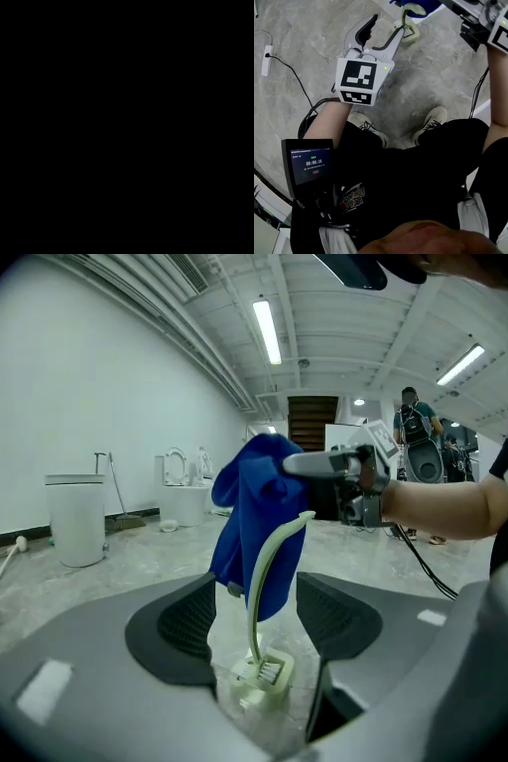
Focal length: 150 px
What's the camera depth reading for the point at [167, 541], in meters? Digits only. 1.02
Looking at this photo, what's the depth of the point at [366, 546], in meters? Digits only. 1.05
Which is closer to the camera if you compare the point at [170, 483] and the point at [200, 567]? point at [200, 567]
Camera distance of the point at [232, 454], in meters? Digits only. 3.65
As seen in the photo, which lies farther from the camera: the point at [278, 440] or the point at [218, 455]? point at [218, 455]
